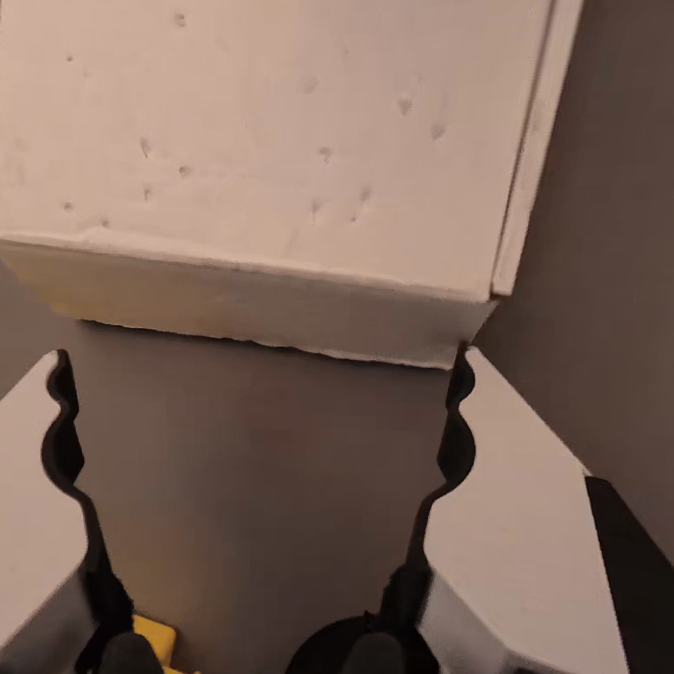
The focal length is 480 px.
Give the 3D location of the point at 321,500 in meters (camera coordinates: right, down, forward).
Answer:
(-0.008, 0.065, 0.186)

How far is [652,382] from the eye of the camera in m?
0.180

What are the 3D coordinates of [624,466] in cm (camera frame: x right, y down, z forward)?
(9.6, 4.6, 18.1)

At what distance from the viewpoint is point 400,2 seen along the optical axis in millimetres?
130

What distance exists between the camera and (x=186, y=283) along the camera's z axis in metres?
0.143

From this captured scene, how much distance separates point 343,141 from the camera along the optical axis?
131 mm

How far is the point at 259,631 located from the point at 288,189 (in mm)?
172

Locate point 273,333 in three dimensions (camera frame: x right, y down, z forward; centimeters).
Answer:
(-2.4, 0.0, 16.9)

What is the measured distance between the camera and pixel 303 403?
0.611 ft

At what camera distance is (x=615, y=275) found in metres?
0.180

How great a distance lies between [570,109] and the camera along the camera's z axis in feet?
0.593

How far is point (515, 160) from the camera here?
0.129m

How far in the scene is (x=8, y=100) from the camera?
0.440 feet
